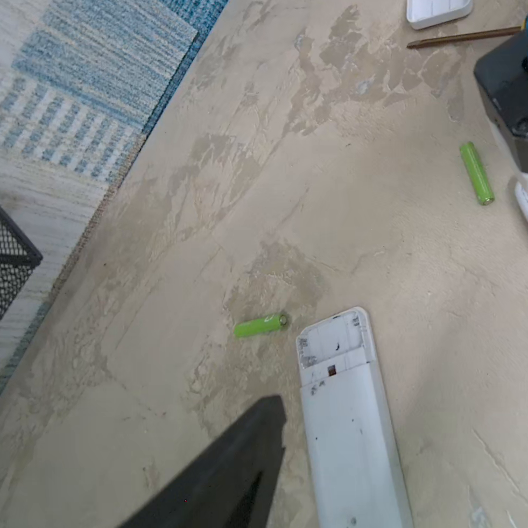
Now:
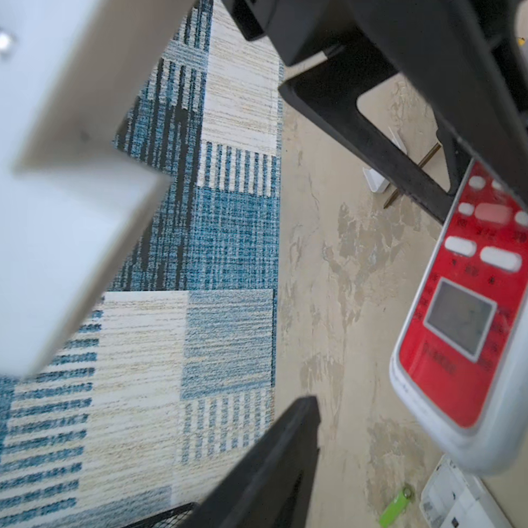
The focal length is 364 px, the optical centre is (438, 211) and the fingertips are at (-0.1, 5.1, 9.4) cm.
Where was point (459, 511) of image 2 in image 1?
[342, 363]
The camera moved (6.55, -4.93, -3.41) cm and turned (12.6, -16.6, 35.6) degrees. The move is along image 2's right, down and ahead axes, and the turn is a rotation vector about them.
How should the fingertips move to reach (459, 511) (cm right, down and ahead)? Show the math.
Same point in image 1: (342, 363)
Lens distortion: small
With the camera's turn undone = (342, 363) rotated by (-12.6, 16.6, -35.6) degrees = (585, 464)
Shift in x = 585 - 459 = 126 px
Pixels from centre = 585 - 438 = 147 px
Depth = (focal length * move right - pixels from centre * move ahead) / shift = (364 * 6.55 - 147 * (-3.41)) / 126 = (2384.2 - (-501.27)) / 126 = 2885.47 / 126 = 22.9 cm
Right of the camera: about 1.4 cm
Down from the camera: about 17.8 cm
From the fingertips = (right, down, depth) - fingertips = (1.4, 17.8, 22.9) - (-0.1, 5.1, 9.4) = (1.5, 12.7, 13.5) cm
Is that point where the fingertips would close? no
